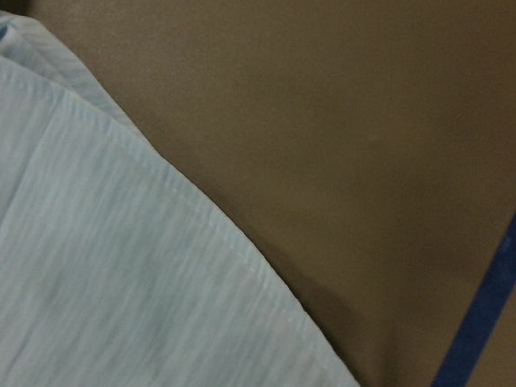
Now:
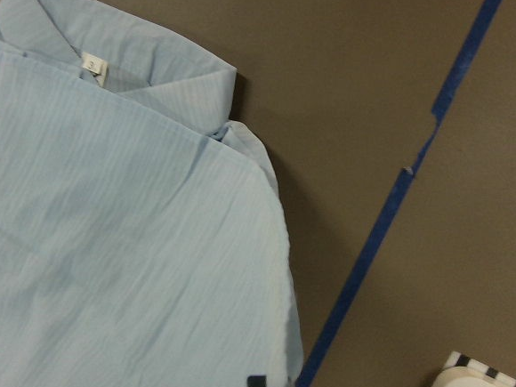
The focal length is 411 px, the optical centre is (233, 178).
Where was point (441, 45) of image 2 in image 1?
out of view
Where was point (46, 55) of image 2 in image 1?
out of view
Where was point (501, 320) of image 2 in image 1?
out of view
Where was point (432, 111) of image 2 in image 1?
out of view
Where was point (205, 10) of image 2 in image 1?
out of view
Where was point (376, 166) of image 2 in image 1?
[470, 196]
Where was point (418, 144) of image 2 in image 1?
out of view
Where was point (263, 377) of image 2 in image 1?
out of view
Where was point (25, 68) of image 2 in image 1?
out of view
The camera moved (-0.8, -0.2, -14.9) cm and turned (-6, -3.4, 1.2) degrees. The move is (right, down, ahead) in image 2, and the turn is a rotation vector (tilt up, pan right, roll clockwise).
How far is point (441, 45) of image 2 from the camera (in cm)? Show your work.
Same point in image 1: out of view, so can't triangulate
Depth ≈ 27.9 cm
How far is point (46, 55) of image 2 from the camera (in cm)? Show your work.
Same point in image 1: out of view, so can't triangulate
Depth ≈ 33.2 cm
